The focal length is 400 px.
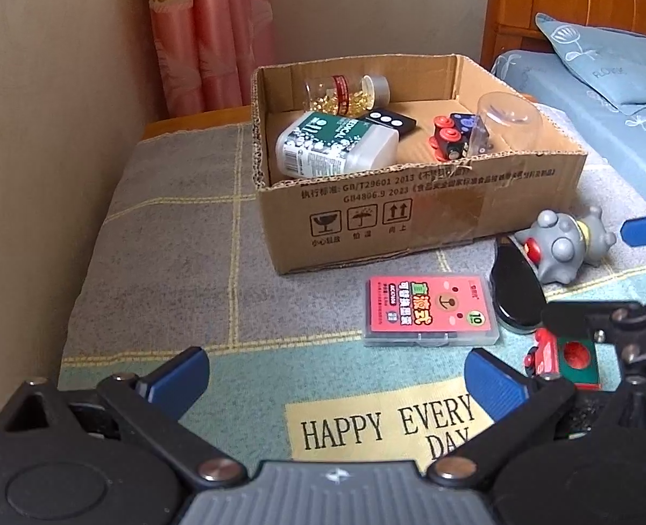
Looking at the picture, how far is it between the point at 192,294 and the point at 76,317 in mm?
95

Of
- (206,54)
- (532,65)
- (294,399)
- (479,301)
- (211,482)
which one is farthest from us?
(532,65)

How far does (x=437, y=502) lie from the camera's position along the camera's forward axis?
4.9 cm

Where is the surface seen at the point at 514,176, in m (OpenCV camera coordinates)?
(0.135, -0.061, 0.256)

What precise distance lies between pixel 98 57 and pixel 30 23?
149 millimetres

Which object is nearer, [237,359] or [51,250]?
[237,359]

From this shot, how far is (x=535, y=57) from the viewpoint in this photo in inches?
38.65

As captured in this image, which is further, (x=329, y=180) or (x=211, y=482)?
(x=329, y=180)

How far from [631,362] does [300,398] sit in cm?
17.4

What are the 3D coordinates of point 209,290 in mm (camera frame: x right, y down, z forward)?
(-81, 20, 277)

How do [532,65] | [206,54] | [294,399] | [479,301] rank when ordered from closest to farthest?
1. [294,399]
2. [479,301]
3. [206,54]
4. [532,65]

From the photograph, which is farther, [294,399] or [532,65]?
[532,65]

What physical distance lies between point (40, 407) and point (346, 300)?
8.31 inches

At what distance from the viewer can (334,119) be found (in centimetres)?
31.8

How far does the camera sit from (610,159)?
0.682 m

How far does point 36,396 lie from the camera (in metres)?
0.078

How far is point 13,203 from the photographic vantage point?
226mm

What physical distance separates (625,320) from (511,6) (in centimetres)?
122.9

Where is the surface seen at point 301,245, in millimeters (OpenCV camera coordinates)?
(-14, -11, 266)

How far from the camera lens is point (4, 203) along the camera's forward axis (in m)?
0.215

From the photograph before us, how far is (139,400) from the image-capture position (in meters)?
0.085

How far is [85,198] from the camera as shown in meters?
0.340

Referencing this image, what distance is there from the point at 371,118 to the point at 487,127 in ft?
0.551
